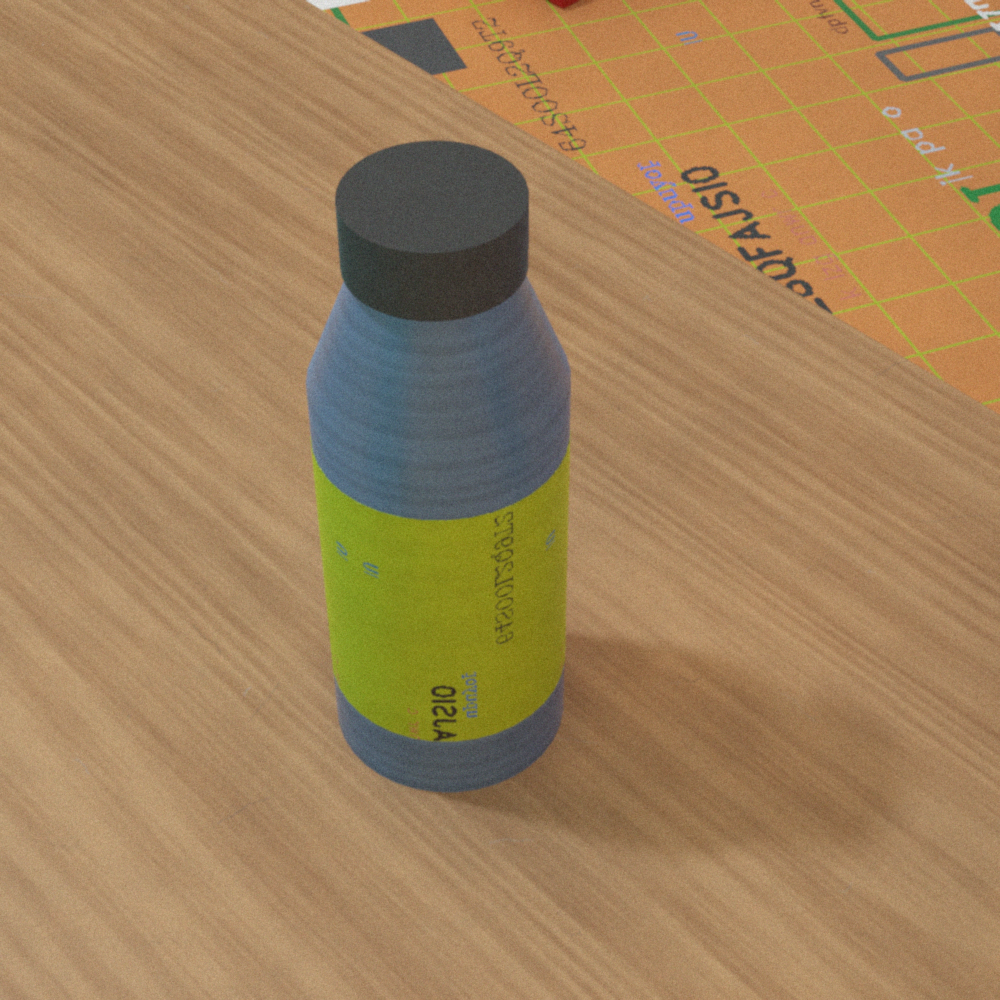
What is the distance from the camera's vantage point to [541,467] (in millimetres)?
329

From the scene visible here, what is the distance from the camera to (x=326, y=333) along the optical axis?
32.5 centimetres

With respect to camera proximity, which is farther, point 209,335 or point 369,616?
point 209,335

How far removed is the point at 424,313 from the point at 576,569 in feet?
0.403

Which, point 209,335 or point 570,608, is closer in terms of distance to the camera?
point 570,608

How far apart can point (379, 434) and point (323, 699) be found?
3.57 inches

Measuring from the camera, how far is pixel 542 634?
357 mm

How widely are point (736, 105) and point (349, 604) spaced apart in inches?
9.87

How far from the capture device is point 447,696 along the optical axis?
35.6 centimetres

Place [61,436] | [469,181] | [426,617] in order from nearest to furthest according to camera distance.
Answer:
1. [469,181]
2. [426,617]
3. [61,436]

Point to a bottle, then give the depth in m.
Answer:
[441, 472], 0.318 m

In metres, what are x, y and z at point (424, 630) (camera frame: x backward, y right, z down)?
(-0.344, -0.013, 0.022)

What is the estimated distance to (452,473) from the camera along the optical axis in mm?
319

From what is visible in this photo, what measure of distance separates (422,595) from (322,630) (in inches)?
2.81

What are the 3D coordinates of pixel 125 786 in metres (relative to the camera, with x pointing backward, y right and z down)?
(-0.377, -0.071, 0.054)

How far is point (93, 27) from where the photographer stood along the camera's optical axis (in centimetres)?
57.6

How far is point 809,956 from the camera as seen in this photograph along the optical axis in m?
0.349

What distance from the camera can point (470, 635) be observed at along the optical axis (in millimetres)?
346
